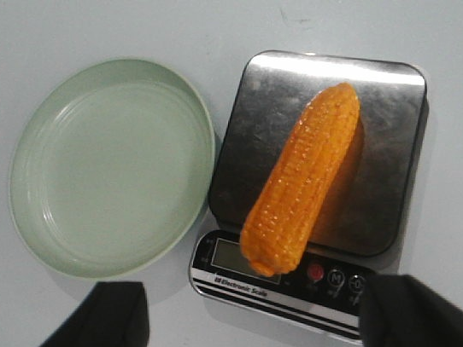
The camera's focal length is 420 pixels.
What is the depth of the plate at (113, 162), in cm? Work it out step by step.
Real size ~ 19.2 cm
Opposite edges: (81, 276), (141, 61)
Size in pixels = sqrt((141 - 81)**2 + (276 - 61)**2) = 223 px
Depth = focal length * real size / size in pixels = 420 * 19.2 / 223 = 36.2 cm
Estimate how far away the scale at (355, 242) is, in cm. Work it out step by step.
Real size ~ 19.4 cm
Opposite edges: (280, 317), (347, 58)
Size in pixels = sqrt((347 - 280)**2 + (317 - 58)**2) = 268 px
Depth = focal length * real size / size in pixels = 420 * 19.4 / 268 = 30.4 cm
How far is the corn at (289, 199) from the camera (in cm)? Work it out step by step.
Real size ~ 13.5 cm
Opposite edges: (258, 272), (340, 84)
Size in pixels = sqrt((340 - 258)**2 + (272 - 84)**2) = 205 px
Depth = focal length * real size / size in pixels = 420 * 13.5 / 205 = 27.7 cm
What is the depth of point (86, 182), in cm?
38.4
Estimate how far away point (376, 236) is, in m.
0.278
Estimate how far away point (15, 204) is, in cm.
37.6
